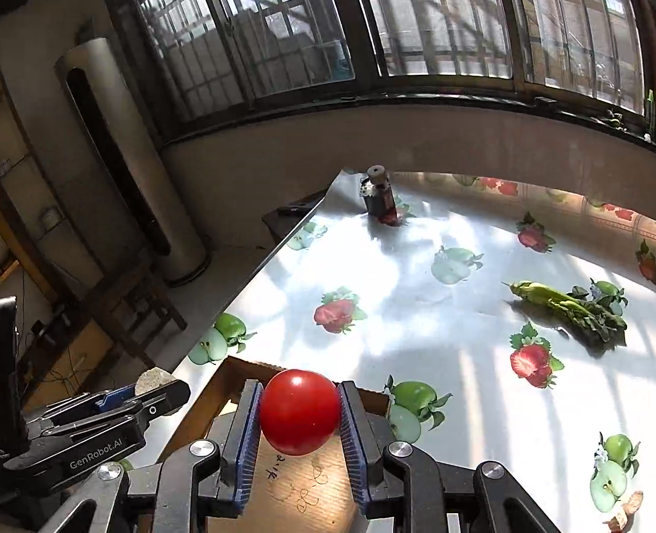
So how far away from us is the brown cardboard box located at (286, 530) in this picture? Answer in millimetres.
205 millimetres
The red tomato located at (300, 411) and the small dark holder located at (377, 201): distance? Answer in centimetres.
50.3 centimetres
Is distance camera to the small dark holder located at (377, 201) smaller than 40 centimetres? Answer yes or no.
no
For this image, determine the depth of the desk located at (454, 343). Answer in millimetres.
340 millimetres
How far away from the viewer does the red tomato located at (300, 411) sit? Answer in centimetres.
10.3 centimetres
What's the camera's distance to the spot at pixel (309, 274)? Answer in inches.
19.4 inches
